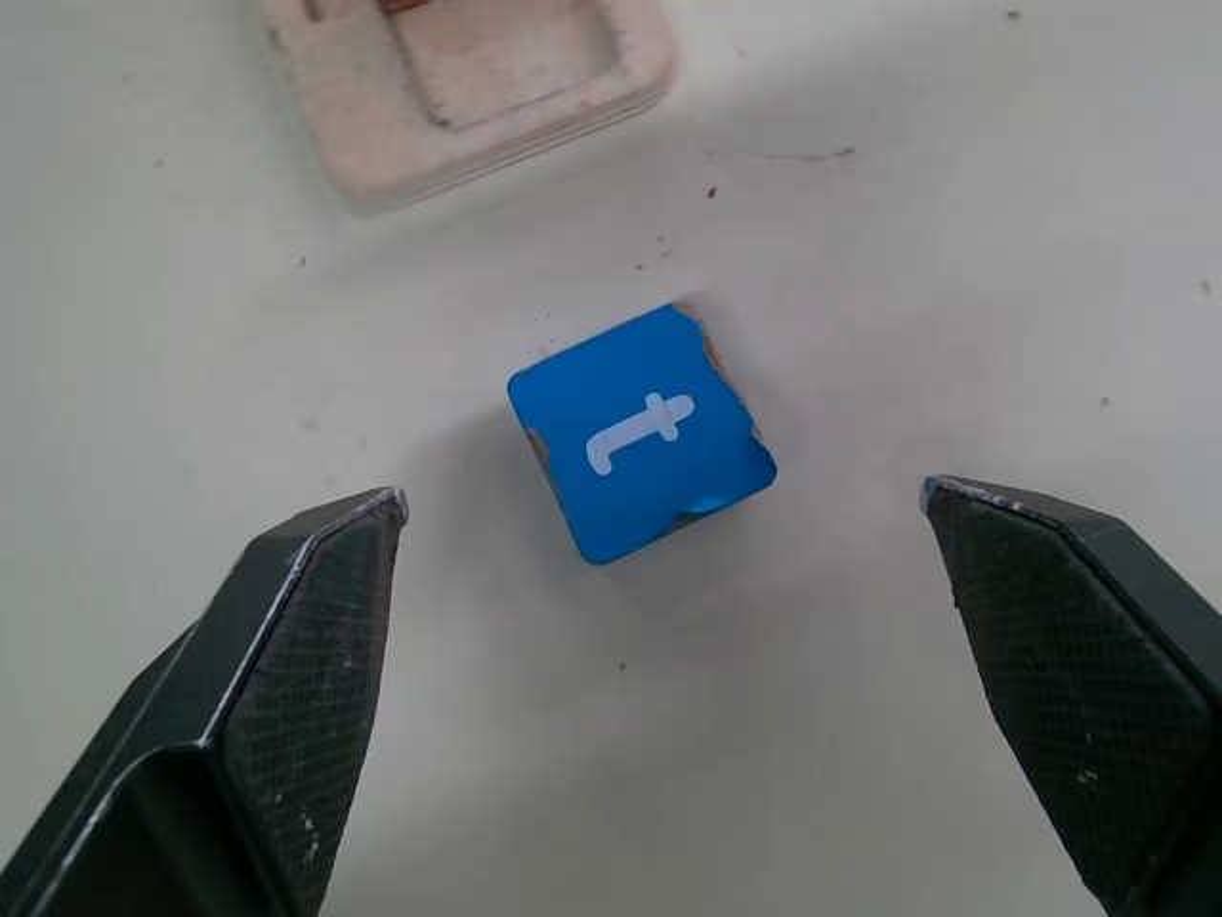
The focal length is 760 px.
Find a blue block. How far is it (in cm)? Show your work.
Position in the image: (638, 428)
Endpoints: (596, 337), (685, 523)
Size in the image = √((685 - 596)² + (523 - 337)²) = 206 px
True size ≈ 3.0 cm
Depth = focal length · true size / size in the image = 760 · 3.0 / 206 = 11.1 cm
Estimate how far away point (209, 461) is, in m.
0.12
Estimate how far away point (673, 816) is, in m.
0.10
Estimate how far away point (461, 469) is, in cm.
11.5
